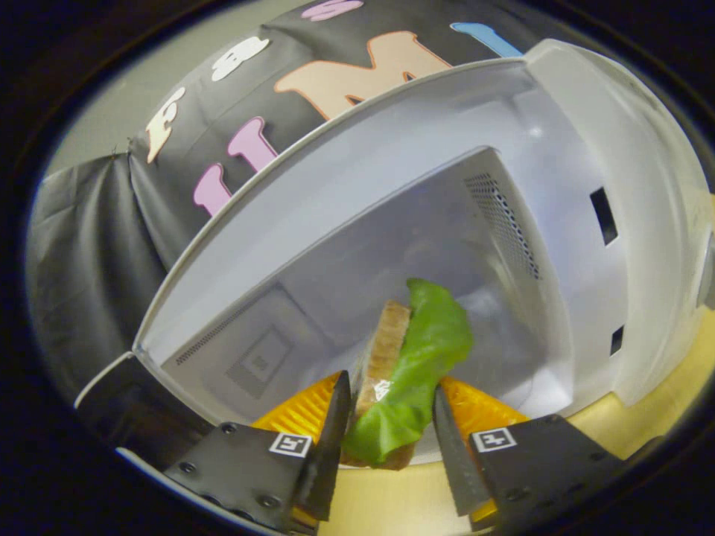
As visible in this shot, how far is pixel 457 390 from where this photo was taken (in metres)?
0.10

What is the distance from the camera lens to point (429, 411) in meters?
0.09

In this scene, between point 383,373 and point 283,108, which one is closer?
point 383,373

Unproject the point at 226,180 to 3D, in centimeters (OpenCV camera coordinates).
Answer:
(-31.3, -23.0, 46.6)

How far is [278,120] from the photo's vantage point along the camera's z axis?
39.1 cm

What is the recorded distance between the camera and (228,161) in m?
0.45

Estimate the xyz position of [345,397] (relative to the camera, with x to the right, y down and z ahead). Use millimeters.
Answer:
(-8, 75, 106)

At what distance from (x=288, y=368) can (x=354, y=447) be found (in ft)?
0.76

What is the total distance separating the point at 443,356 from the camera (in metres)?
0.10

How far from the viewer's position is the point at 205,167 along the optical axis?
18.47 inches

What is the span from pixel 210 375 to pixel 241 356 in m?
0.06

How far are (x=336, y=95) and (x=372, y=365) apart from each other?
49.7 cm

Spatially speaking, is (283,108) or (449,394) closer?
(449,394)

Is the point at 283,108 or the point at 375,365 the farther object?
the point at 283,108

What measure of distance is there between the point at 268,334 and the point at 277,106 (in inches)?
19.53

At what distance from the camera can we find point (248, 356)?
0.24 meters

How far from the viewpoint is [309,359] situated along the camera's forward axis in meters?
0.32
